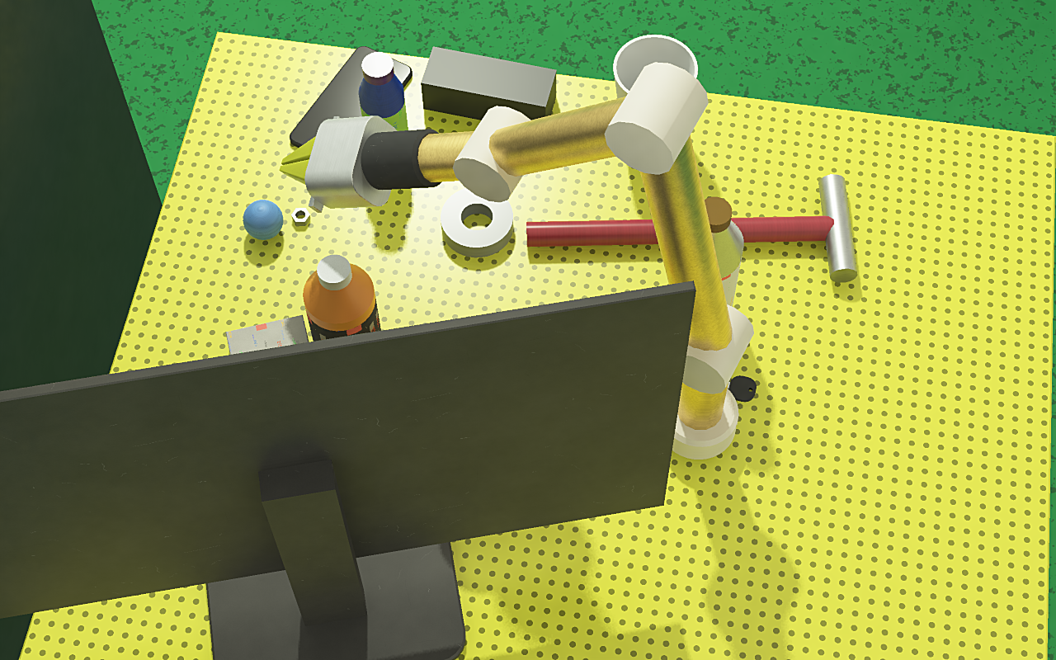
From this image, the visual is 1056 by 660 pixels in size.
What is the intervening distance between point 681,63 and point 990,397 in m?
0.443

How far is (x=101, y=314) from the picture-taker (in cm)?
203.6

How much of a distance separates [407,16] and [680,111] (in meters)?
1.713

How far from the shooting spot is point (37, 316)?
183.5 cm

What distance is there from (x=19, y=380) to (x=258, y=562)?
1.617ft

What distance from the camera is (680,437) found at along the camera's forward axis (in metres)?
1.582

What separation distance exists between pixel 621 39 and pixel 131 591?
1637 millimetres

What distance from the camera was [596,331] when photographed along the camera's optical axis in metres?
1.207

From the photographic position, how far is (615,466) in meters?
1.410

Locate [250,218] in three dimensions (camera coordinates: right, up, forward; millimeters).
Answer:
(-272, 109, 1701)

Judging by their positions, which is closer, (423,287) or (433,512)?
(433,512)

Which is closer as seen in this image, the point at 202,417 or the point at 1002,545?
the point at 202,417

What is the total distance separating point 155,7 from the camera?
9.497ft

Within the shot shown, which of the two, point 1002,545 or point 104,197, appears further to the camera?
point 104,197

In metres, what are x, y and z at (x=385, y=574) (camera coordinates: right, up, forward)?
(-0.127, -0.217, 1.545)

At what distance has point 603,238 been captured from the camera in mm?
1704

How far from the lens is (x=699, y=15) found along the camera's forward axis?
9.442 ft
